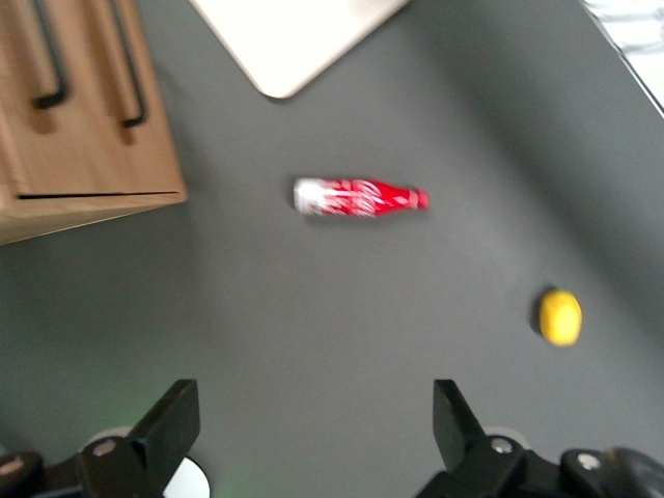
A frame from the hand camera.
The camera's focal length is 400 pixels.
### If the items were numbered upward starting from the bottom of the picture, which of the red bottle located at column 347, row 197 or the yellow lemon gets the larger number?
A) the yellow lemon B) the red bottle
B) the red bottle

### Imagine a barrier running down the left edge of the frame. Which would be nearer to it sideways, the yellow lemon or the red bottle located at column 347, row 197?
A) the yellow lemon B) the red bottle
B) the red bottle

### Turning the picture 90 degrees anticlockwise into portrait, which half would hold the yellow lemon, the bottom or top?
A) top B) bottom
A) top

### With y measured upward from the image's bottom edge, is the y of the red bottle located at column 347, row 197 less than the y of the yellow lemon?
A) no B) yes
A) no

